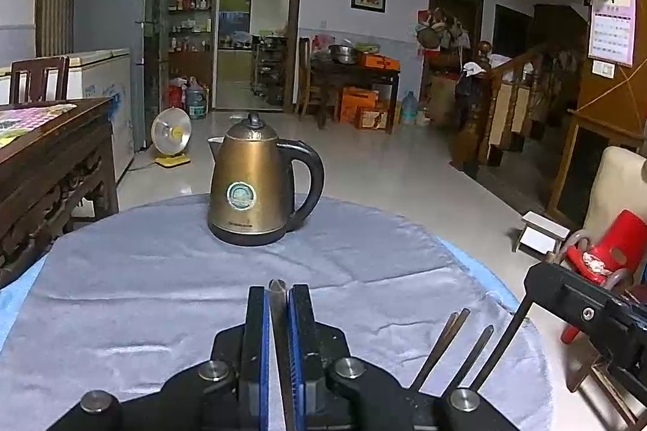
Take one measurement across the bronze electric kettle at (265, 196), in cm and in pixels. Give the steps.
Physical span ~ 22.5 cm
Edges: (263, 245), (268, 124)
Span in the image = sqrt((268 - 263)**2 + (245 - 124)**2) = 121 px
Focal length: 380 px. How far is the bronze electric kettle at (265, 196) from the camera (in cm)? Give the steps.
Depth = focal length * physical span / span in the image = 380 * 22.5 / 121 = 70.7 cm
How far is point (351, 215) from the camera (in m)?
0.830
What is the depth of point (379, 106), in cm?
427.9
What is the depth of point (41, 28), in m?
2.080
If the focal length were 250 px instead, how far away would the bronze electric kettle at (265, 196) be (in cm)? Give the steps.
Depth = focal length * physical span / span in the image = 250 * 22.5 / 121 = 46.5 cm
